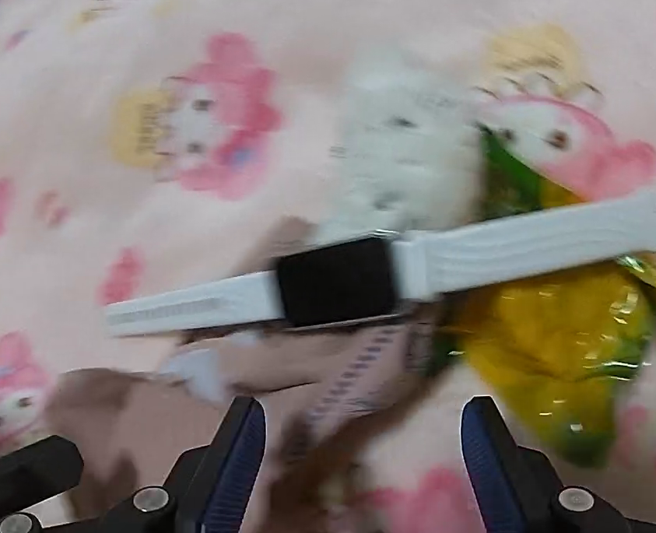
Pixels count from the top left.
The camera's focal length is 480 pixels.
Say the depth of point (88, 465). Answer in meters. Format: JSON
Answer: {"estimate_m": 0.146}
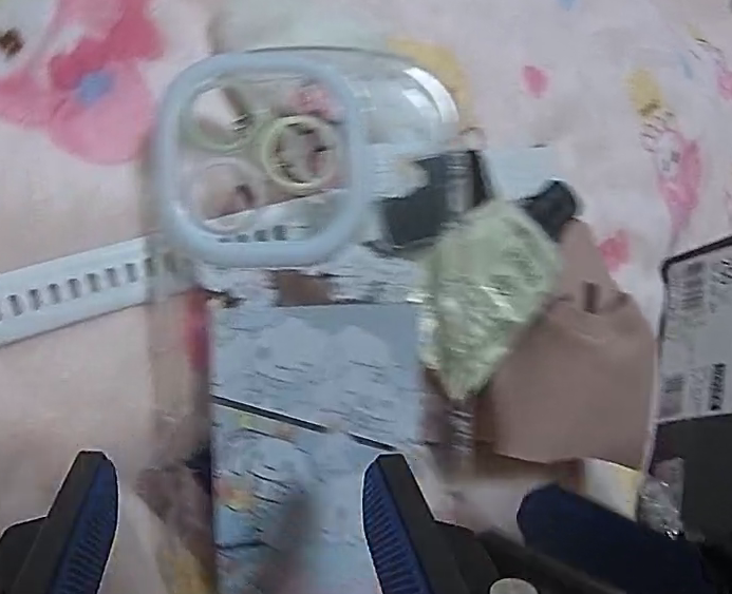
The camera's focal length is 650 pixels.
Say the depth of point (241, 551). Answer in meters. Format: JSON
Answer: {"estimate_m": 0.148}
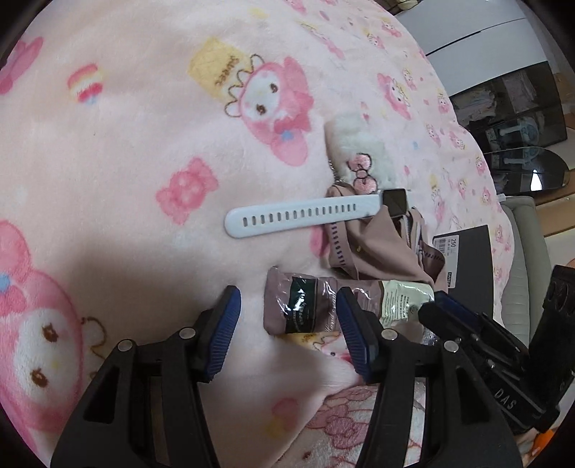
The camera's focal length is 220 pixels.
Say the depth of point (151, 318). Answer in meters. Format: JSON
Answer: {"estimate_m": 0.076}
